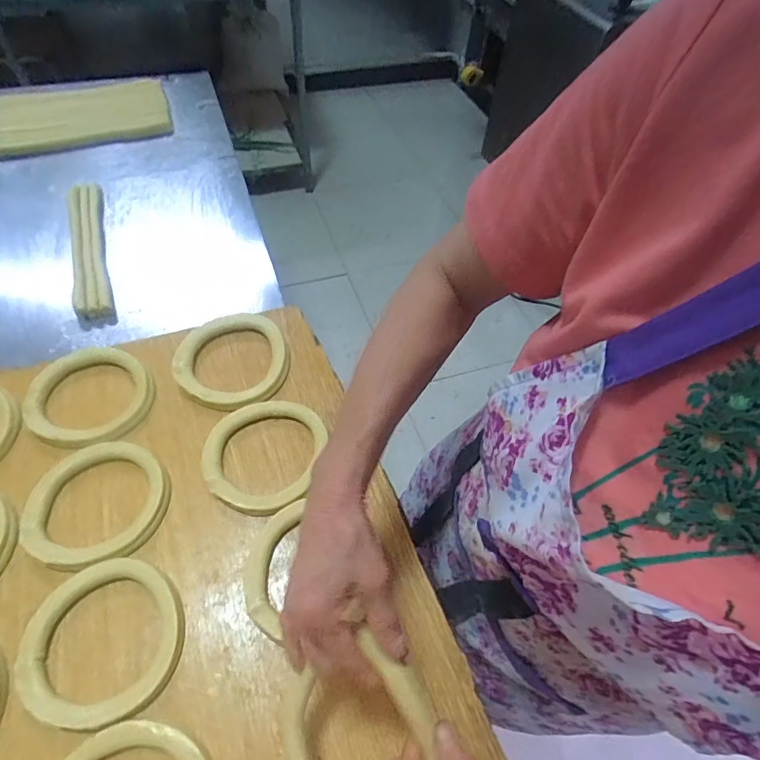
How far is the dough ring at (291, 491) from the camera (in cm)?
56.1
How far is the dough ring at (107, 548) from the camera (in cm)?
52.3
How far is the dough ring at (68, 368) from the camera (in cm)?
59.1
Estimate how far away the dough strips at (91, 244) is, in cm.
77.2
